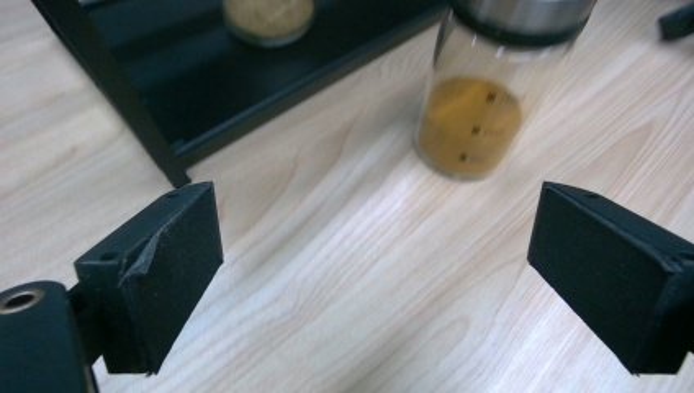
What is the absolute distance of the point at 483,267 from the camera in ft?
0.56

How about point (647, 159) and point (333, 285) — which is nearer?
point (333, 285)

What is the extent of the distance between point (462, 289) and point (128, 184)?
7.27 inches

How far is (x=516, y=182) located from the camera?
20.0 cm

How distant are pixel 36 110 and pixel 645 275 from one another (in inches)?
12.43

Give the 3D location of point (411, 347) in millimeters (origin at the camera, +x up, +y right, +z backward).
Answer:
(-64, 27, -150)

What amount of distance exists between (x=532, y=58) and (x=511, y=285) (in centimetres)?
10.0

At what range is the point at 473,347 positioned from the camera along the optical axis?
15.1 centimetres

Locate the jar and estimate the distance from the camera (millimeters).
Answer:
[482,107], 155 millimeters

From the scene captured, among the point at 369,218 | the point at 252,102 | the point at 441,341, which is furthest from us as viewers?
the point at 252,102

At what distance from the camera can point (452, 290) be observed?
0.539ft

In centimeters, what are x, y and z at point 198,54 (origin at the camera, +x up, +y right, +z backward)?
(10.6, -11.0, -26.3)

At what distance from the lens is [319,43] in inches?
10.69

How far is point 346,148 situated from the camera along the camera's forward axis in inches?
8.39

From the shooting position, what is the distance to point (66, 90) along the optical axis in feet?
0.80

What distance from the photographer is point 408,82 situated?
250mm

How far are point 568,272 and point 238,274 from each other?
13.5cm

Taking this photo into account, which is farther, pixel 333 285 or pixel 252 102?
pixel 252 102
